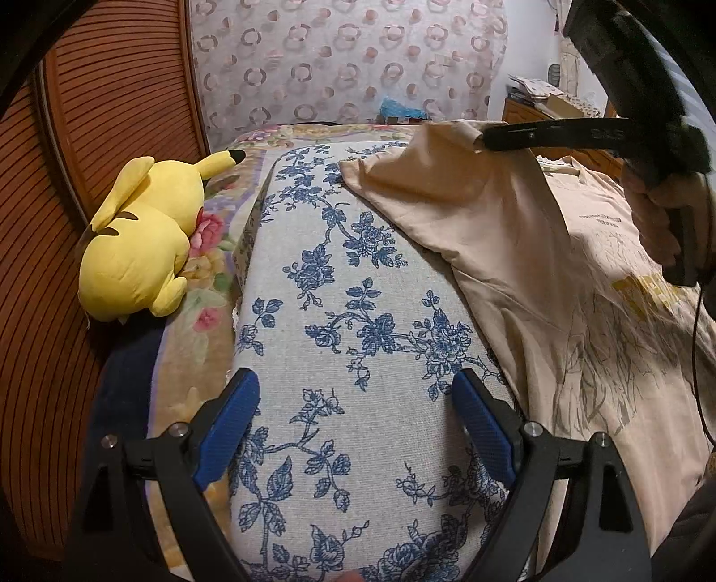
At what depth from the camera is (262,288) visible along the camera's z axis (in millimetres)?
146

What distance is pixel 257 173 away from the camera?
70.8cm

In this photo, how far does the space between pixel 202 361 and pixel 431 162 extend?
1.308 feet

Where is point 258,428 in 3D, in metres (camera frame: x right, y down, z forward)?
(-0.040, 0.054, 0.100)

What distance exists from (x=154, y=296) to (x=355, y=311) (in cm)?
40.6

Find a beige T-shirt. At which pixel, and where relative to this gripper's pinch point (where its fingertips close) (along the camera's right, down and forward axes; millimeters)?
(560, 287), offset (116, -40, -7)

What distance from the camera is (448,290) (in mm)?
148

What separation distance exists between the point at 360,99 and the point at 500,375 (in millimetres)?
2019

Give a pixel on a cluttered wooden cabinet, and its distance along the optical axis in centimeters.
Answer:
(537, 102), 123.6 centimeters

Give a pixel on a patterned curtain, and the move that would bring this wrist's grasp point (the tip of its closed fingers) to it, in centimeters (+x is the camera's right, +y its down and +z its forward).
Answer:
(348, 62), offset (-4.6, -160.0, 120.2)

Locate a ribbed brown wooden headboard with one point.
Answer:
(89, 134)

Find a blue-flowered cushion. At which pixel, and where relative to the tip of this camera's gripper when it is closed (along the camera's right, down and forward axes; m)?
[339,330], offset (-0.007, -0.019, 0.001)

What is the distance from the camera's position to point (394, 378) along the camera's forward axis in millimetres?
117

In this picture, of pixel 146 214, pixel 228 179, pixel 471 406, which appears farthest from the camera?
pixel 228 179

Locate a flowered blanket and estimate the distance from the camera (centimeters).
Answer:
(201, 278), 45.7 centimeters

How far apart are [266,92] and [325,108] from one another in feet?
1.425

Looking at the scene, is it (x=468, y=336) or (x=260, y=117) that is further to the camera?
(x=260, y=117)

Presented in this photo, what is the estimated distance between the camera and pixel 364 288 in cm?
14.8

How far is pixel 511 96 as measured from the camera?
147.5 centimetres

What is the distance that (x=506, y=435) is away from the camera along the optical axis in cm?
6.8

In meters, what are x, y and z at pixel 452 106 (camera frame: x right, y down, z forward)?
(0.726, -1.427, 1.606)

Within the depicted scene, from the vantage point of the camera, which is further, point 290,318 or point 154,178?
point 154,178

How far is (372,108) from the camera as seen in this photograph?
161.7cm
